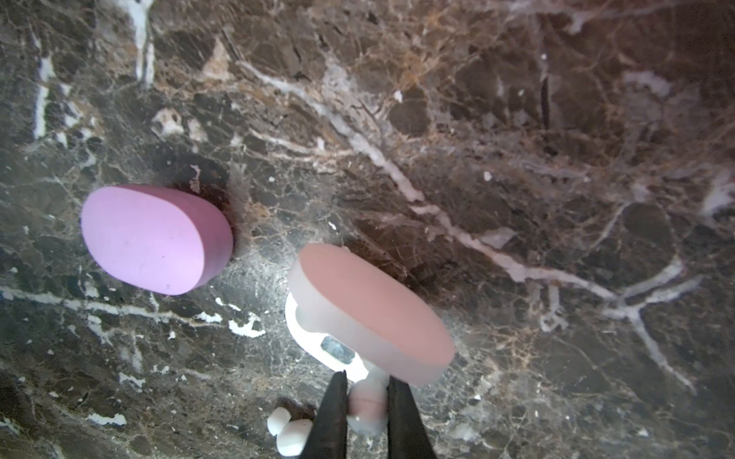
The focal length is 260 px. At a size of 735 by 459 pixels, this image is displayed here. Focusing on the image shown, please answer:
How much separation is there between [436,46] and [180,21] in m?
0.108

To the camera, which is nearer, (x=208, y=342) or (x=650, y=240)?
(x=650, y=240)

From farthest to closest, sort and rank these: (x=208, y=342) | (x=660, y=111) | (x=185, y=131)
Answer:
(x=208, y=342) → (x=185, y=131) → (x=660, y=111)

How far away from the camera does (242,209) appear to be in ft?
0.408

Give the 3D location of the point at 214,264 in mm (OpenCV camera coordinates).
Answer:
(-67, 11, 115)

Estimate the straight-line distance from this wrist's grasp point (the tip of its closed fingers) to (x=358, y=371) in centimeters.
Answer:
2.1

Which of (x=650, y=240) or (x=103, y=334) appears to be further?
(x=103, y=334)

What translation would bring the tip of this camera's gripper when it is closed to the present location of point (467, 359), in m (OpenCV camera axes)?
(0.050, 0.004, 0.029)

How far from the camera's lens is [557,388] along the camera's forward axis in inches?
4.69

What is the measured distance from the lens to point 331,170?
0.113 meters

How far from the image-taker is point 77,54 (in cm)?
12.0

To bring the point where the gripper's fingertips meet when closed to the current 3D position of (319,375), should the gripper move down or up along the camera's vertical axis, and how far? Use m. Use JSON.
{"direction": "down", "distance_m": 0.019}

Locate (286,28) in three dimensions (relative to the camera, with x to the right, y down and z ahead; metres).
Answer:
(-0.031, -0.079, 0.103)

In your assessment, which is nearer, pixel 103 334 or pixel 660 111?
pixel 660 111

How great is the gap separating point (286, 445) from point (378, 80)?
17.1 cm

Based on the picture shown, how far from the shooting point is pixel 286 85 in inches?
4.27

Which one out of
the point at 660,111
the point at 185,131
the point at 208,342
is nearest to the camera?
the point at 660,111

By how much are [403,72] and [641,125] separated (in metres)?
0.087

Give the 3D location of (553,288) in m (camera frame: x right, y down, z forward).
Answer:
(0.080, 0.020, 0.109)

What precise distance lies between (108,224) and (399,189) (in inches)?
4.85

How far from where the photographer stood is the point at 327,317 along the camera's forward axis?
0.231 feet

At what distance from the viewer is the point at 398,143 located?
4.19 inches

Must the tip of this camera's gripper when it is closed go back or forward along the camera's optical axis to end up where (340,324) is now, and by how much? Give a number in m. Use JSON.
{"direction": "back", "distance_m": 0.024}

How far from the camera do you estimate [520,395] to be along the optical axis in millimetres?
123

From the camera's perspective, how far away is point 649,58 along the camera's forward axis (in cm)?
8.8

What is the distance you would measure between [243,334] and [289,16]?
142 millimetres

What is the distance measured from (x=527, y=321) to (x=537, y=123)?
0.078 metres
